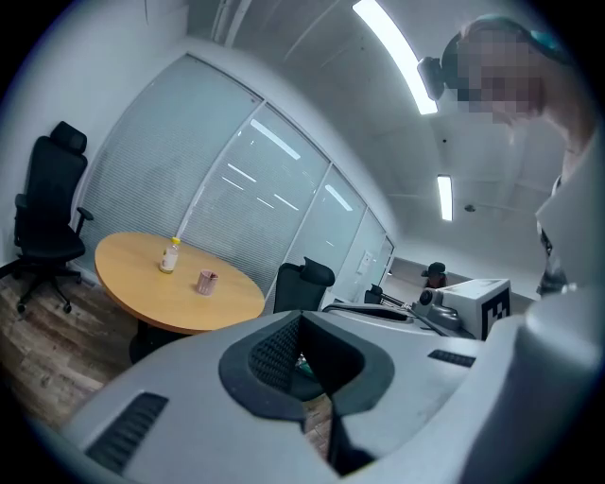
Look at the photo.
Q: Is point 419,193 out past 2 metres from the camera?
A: Yes
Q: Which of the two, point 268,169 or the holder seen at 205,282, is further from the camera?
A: Point 268,169
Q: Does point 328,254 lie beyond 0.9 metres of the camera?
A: Yes
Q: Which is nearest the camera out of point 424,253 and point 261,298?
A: Point 261,298
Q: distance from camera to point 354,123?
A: 1.88 metres
